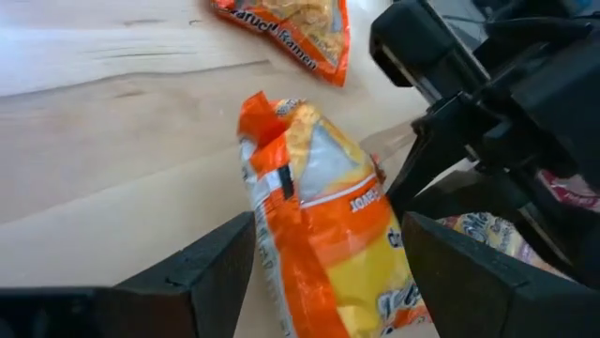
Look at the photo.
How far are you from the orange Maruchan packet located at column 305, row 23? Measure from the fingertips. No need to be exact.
0.18 m.
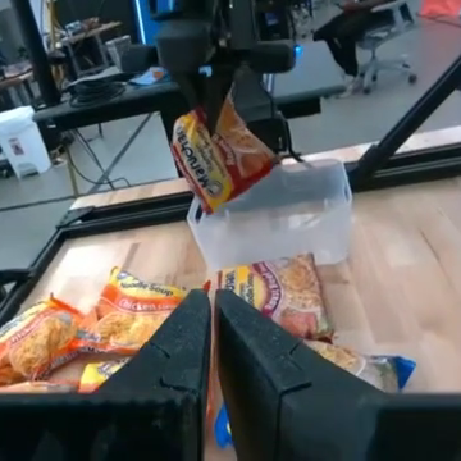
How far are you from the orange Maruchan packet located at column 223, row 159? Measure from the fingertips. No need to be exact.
0.40 m.
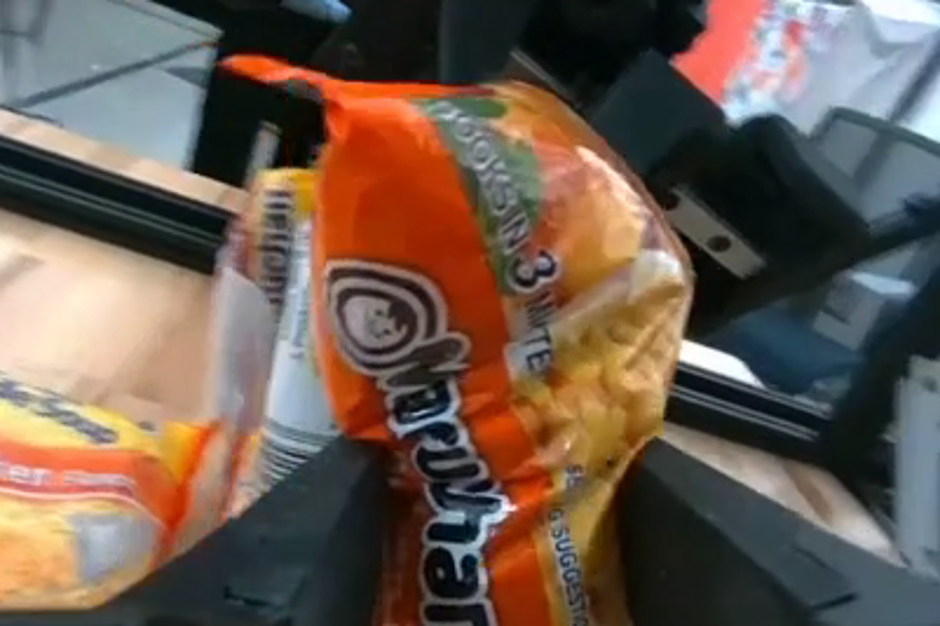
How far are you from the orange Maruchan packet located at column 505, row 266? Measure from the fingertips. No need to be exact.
0.03 m.
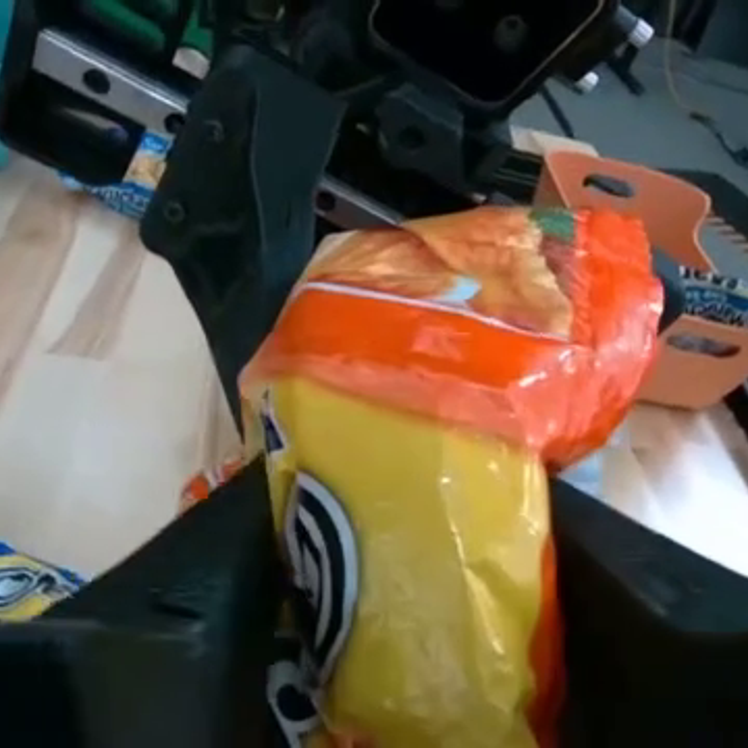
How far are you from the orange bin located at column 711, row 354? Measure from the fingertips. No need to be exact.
0.36 m.
